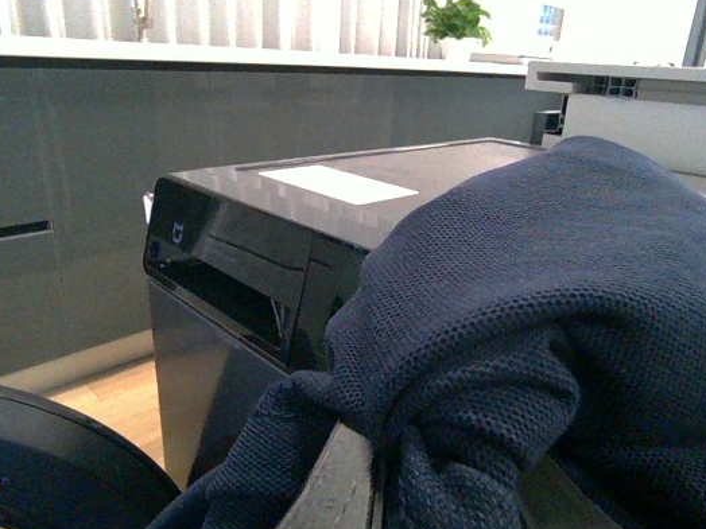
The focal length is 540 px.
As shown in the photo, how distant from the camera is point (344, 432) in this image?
7.6 centimetres

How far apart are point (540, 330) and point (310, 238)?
0.902ft

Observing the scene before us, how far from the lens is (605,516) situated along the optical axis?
6.3 centimetres

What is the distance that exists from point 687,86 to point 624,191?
666mm

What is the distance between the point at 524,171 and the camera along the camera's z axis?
0.10m

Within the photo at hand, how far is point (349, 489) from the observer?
0.218 feet

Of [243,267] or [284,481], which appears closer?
[284,481]

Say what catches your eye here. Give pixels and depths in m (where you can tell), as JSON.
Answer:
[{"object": "black box-shaped machine", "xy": [263, 257], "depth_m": 0.373}, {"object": "green plant", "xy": [453, 20], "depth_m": 2.280}, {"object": "long grey counter", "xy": [128, 108]}, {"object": "wooden floor", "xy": [101, 411]}, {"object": "tap", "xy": [142, 19], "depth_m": 1.680}]

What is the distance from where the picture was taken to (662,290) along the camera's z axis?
7.1 centimetres

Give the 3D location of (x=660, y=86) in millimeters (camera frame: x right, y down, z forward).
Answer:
(382, -221, 651)

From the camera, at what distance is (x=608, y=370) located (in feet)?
0.23

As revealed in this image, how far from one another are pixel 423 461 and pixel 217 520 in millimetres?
48

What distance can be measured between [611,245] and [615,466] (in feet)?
0.11

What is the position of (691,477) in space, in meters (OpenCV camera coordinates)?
(0.047, 0.029, 0.074)

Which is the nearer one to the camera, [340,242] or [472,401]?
[472,401]

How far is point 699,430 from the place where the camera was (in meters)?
0.07

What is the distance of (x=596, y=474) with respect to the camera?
8.0 cm

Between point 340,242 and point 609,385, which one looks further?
point 340,242
